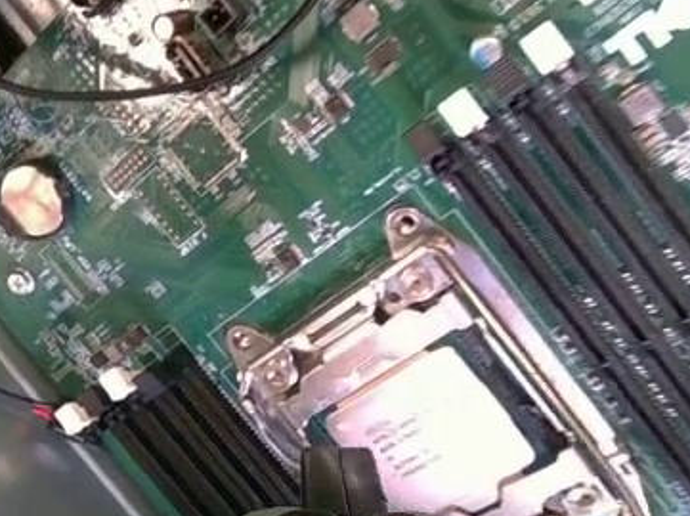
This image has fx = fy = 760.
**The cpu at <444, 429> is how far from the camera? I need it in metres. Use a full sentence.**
In camera coordinates, the cpu at <444, 429> has a depth of 0.19 m.

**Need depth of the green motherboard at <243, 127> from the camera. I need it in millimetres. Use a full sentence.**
The distance from the camera to the green motherboard at <243, 127> is 190 mm.

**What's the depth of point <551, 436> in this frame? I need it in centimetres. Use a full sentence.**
Looking through the camera, point <551, 436> is about 19 cm away.

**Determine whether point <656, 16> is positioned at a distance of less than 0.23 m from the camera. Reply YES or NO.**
YES

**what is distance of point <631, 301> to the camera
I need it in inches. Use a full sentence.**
The depth of point <631, 301> is 7 in.

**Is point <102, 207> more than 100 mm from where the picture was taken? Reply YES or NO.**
YES

